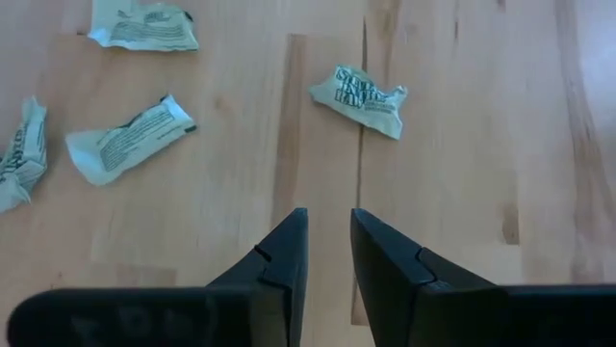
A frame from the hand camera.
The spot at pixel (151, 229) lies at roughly 156 millimetres from the camera.
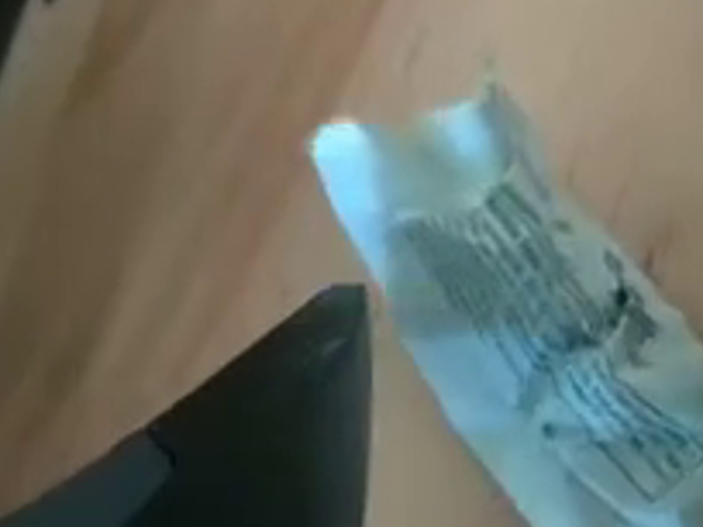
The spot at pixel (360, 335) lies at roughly 97 millimetres from the camera.
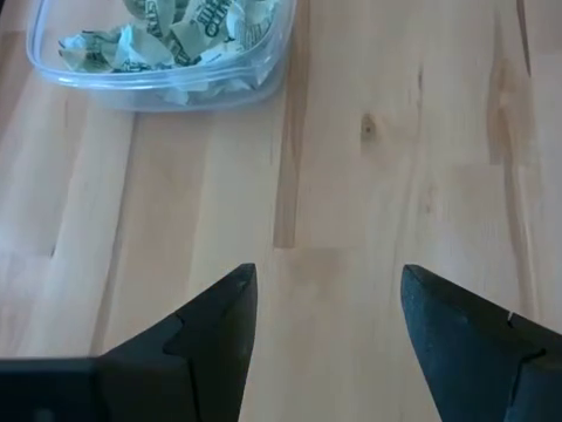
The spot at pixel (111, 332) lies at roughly 205 millimetres from the camera.
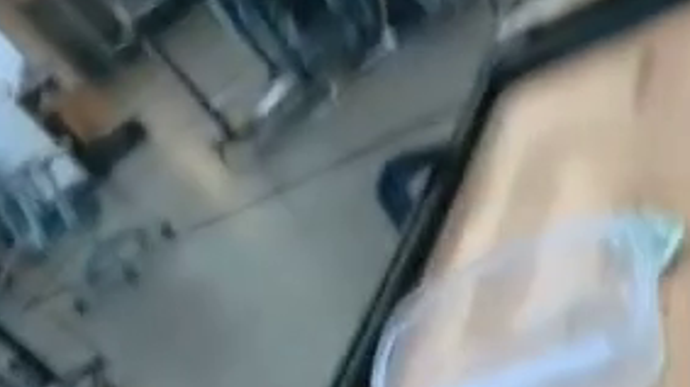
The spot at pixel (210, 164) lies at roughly 4945 millimetres from the camera.
